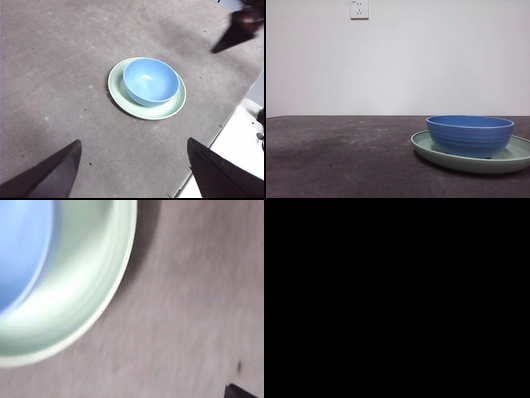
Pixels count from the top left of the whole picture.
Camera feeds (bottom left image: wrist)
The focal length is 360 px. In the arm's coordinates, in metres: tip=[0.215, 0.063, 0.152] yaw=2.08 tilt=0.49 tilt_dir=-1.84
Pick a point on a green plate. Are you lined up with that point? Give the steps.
Green plate: at (90, 224)
Spot straight below the gripper: (164, 349)
Gap right in the image ≈ -0.052 m
Gap up in the image ≈ 0.087 m
Image right, in the arm's axes = (cos(yaw), sin(yaw)) = (cos(2.08), sin(2.08)) = (-0.487, 0.873)
Image up, in the arm's axes = (-sin(yaw), cos(yaw)) = (-0.873, -0.487)
Move = gap right * image right + gap up * image up = -0.052 * (-0.487, 0.873) + 0.087 * (-0.873, -0.487) = (-0.051, -0.088) m
New position = tip + move = (0.215, 0.063) + (-0.051, -0.088) = (0.164, -0.025) m
Length of the move = sqrt((-0.051)^2 + (-0.088)^2) = 0.102 m
Lined up (within 0.02 m)? 0.102 >= 0.02, so no
